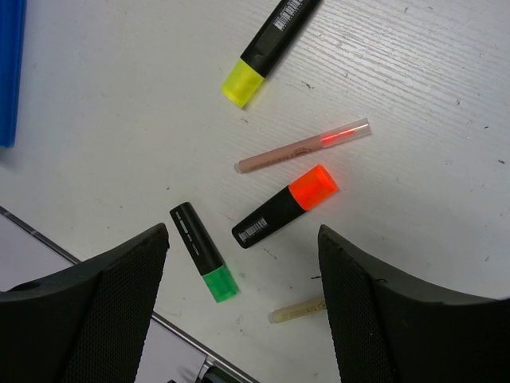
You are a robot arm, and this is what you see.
(1) What is the distance that the fingertips are from the blue tray at pixel (9, 96)? Round it. Answer in a sentence.
Solution: The gap from the gripper tips to the blue tray at pixel (9, 96) is around 38cm.
(2) Is the orange highlighter at pixel (314, 187) less than 9cm from where the fingers end? Yes or no?
Solution: No
